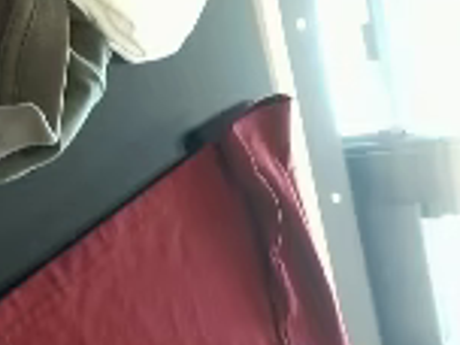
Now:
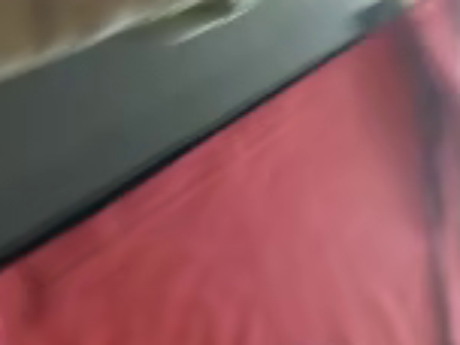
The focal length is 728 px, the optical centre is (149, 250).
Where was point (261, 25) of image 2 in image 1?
[88, 161]
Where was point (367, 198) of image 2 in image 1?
[212, 300]
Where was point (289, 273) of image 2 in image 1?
out of view
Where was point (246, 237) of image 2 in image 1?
out of view
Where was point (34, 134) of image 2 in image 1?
out of view
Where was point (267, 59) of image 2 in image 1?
[97, 189]
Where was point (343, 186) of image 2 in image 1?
[186, 292]
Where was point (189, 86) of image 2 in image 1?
[24, 221]
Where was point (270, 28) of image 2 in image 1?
[97, 162]
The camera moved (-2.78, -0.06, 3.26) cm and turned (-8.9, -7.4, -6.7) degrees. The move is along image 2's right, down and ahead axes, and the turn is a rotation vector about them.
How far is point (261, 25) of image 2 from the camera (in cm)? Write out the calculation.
Same point in image 1: (88, 161)
Lens distortion: small
With the camera's turn undone = (88, 161) rotated by (8.9, 7.4, 6.7) degrees = (200, 42)
Shift in x = 200 - 261 = -61 px
Pixels from centre = 200 - 149 = 51 px
Depth = (focal length × move right - pixels from centre × move ahead) / shift = (728 × (-2.78) - 51 × 3.26) / (-61) = (-2023.84 - 166.26) / (-61) = -2190.1 / (-61) = 35.9 cm
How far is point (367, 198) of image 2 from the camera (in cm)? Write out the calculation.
Same point in image 1: (212, 300)
Lens distortion: small
With the camera's turn undone = (212, 300) rotated by (8.9, 7.4, 6.7) degrees = (309, 199)
Shift in x = 309 - 367 = -58 px
Pixels from centre = 309 - 149 = 160 px
Depth = (focal length × move right - pixels from centre × move ahead) / shift = (728 × (-2.78) - 160 × 3.26) / (-58) = (-2023.84 - 521.6) / (-58) = -2545.44 / (-58) = 43.9 cm
